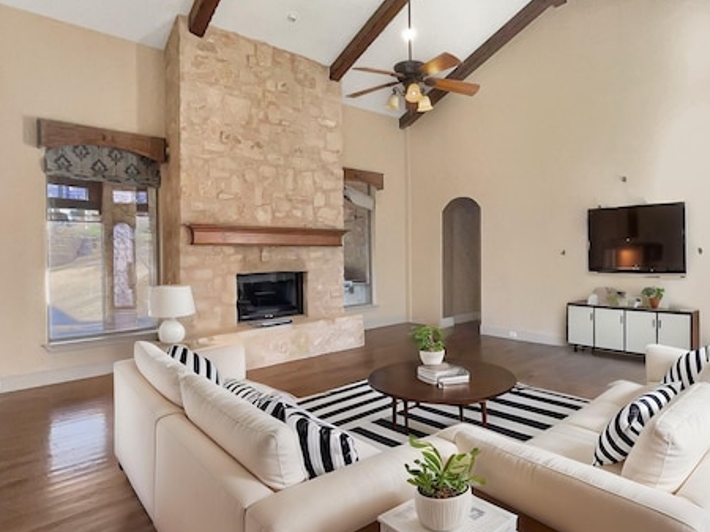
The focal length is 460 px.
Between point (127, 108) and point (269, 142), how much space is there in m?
1.58

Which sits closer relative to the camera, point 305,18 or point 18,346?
point 18,346

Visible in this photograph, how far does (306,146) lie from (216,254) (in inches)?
76.5

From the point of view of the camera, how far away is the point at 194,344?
507 centimetres

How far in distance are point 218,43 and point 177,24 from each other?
0.44 metres

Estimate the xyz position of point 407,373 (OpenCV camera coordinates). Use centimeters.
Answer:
(42, 85, 352)

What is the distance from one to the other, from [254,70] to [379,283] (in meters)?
3.75

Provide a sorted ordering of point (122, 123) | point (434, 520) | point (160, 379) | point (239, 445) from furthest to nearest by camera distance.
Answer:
point (122, 123) > point (160, 379) > point (239, 445) > point (434, 520)

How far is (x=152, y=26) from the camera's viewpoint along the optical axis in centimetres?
546

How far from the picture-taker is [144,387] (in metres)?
2.50

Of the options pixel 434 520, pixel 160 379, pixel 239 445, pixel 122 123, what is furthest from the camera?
pixel 122 123

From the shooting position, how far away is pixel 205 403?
71.5 inches

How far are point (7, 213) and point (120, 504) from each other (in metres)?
3.58

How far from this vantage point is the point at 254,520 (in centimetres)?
120

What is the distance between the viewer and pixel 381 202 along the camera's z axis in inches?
314

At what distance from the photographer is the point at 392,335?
711 cm

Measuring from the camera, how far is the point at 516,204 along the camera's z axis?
6639mm

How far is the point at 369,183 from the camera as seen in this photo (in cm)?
776

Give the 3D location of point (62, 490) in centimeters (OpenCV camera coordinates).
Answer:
(-169, 131, 272)

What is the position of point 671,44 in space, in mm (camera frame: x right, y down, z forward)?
(3612, -2494, 5151)

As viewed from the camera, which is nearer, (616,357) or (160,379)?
(160,379)

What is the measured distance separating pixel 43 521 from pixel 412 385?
86.9 inches

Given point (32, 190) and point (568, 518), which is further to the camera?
point (32, 190)
